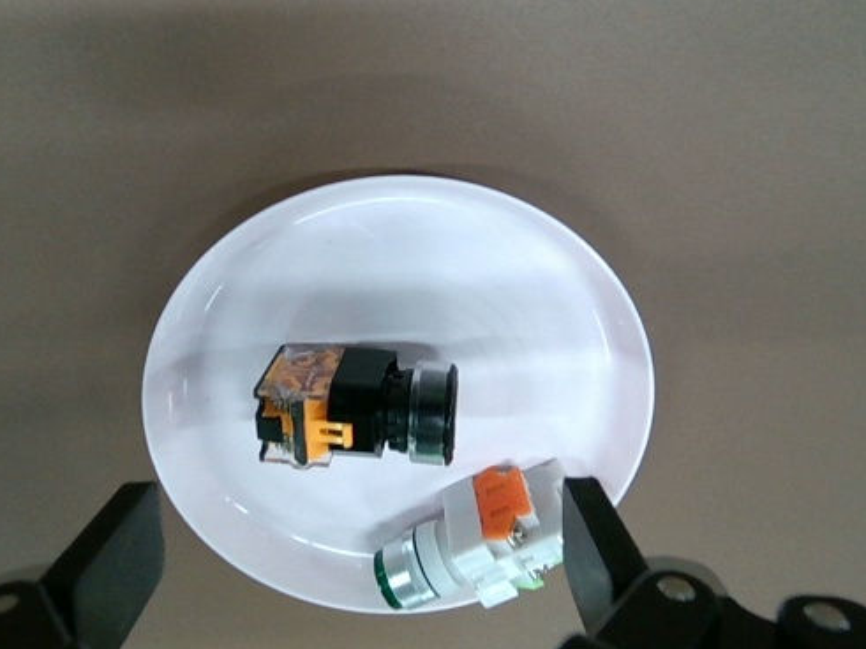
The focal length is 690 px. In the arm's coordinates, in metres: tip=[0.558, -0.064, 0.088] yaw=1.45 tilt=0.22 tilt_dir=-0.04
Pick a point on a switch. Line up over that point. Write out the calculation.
Switch: pixel (350, 408)
Where the gripper would land: (369, 322)
Error right in the picture ≈ -0.006 m
Error up in the picture ≈ -0.013 m
Picture right, in the arm's axes = (cos(yaw), sin(yaw)) = (cos(1.45), sin(1.45)) = (0.121, 0.993)
Picture up, in the arm's axes = (-sin(yaw), cos(yaw)) = (-0.993, 0.121)
Move = error right · picture right + error up · picture up = -0.006 · (0.121, 0.993) + (-0.013) · (-0.993, 0.121) = (0.012, -0.008) m
New position = tip + move = (0.558, -0.064) + (0.012, -0.008) = (0.570, -0.072) m
Length of the move = √(0.012² + (-0.008)²) = 0.014 m
Lined up already (within 0.02 m)? 0.014 < 0.02, so yes
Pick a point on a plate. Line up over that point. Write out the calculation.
Plate: pixel (403, 258)
Where the gripper would land: (369, 322)
Error right in the picture ≈ 0.013 m
Error up in the picture ≈ 0.026 m
Picture right, in the arm's axes = (cos(yaw), sin(yaw)) = (cos(1.45), sin(1.45)) = (0.121, 0.993)
Picture up, in the arm's axes = (-sin(yaw), cos(yaw)) = (-0.993, 0.121)
Move = error right · picture right + error up · picture up = 0.013 · (0.121, 0.993) + 0.026 · (-0.993, 0.121) = (-0.024, 0.016) m
New position = tip + move = (0.558, -0.064) + (-0.024, 0.016) = (0.534, -0.048) m
Length of the move = √((-0.024)² + 0.016²) = 0.029 m
Lined up already (within 0.02 m)? 0.029 ≥ 0.02, so no
